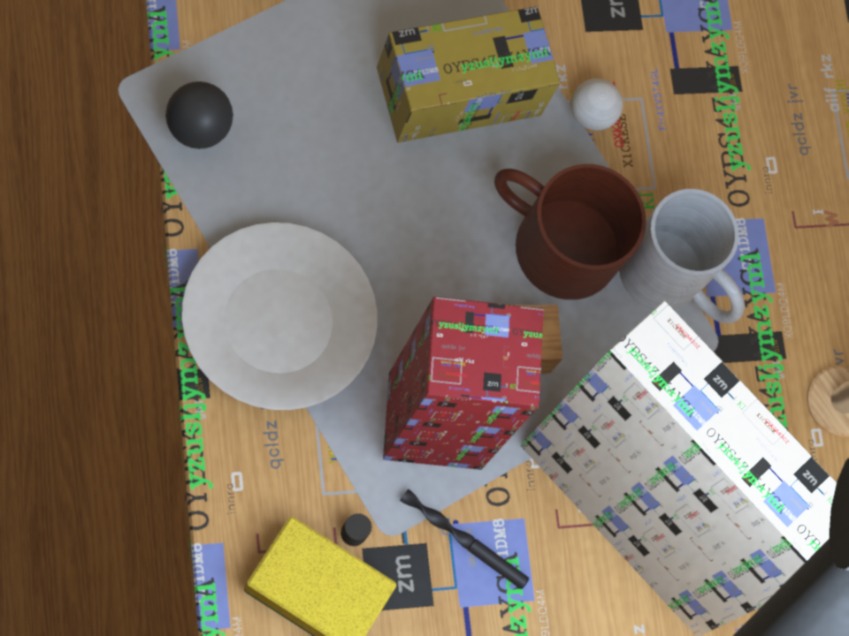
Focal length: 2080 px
The estimated distance from the cap at (355, 529) to the plate at (279, 316) is 0.18m.
In this image, the depth of the plate at (279, 316) is roughly 1.59m.
Judging by eye, the cap at (355, 529) is 1.53m from the camera.
The box at (467, 73) and the point at (351, 611) are 0.42m apart.
The Euclidean distance from the point at (639, 44) to the mug at (691, 246) measures 0.18m.
The camera sees the box at (467, 73) at a depth of 1.60m.
